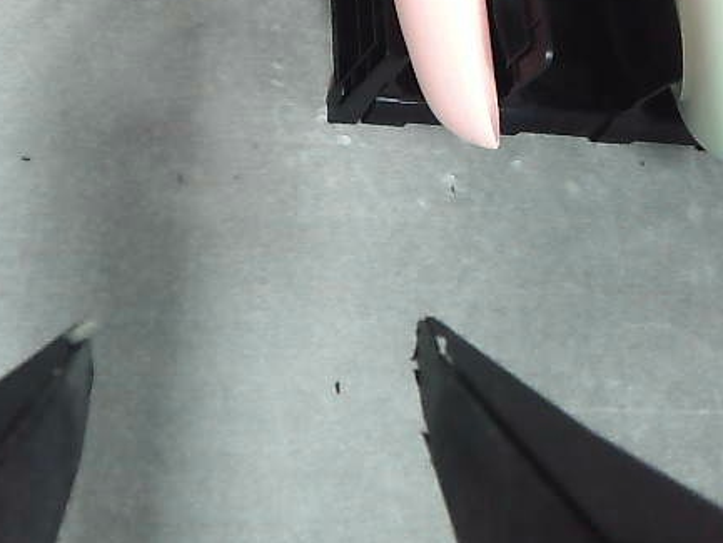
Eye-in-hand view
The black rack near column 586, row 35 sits 14.8 in from the gripper's fingertips.
